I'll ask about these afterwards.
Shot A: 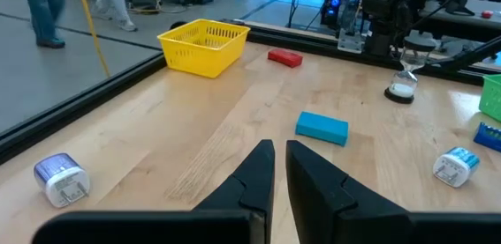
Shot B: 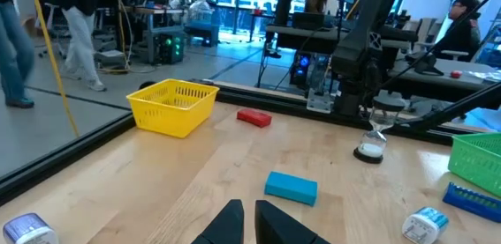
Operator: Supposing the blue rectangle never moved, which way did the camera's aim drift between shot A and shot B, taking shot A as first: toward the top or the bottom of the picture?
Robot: the top
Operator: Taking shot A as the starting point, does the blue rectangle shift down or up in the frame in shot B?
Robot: down
